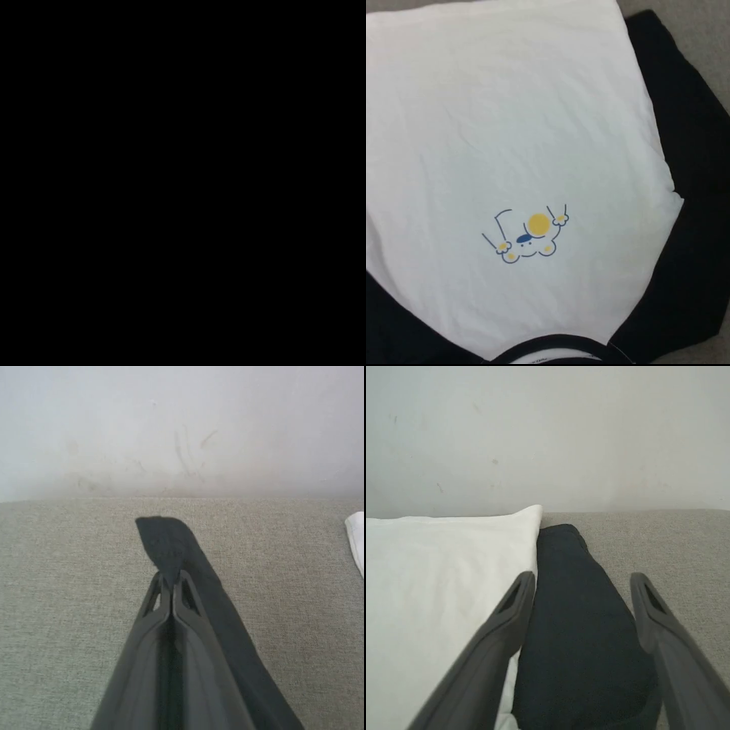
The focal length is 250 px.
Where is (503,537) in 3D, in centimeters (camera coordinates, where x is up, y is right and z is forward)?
(1.3, -5.7, 32.7)

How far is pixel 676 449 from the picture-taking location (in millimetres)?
412

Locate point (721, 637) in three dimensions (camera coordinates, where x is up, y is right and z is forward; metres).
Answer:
(-0.075, 0.142, 0.187)

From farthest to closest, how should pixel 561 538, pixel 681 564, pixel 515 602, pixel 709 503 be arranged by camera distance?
pixel 709 503, pixel 561 538, pixel 681 564, pixel 515 602

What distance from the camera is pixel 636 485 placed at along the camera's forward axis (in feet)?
1.52

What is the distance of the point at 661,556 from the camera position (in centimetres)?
27.7

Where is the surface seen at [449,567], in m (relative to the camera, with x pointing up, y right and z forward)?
(-0.022, -0.108, 0.292)

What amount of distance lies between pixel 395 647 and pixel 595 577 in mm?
179

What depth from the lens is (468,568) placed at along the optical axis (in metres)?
0.28

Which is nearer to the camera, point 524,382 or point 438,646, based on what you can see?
point 438,646

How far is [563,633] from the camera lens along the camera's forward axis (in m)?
0.20

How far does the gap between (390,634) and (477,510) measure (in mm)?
359

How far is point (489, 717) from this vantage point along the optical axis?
6.6 cm

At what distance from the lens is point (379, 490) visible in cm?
55.2

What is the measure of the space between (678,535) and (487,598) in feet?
0.81

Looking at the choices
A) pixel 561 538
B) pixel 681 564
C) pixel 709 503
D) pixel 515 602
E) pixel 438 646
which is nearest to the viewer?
pixel 515 602

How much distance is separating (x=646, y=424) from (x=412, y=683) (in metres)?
0.45

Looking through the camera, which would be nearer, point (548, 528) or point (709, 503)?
point (548, 528)

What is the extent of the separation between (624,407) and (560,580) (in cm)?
31.1

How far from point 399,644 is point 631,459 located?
421 millimetres

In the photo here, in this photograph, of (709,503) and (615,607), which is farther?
(709,503)

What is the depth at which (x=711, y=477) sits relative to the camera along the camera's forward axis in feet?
1.42

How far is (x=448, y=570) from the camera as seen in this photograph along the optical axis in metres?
0.29
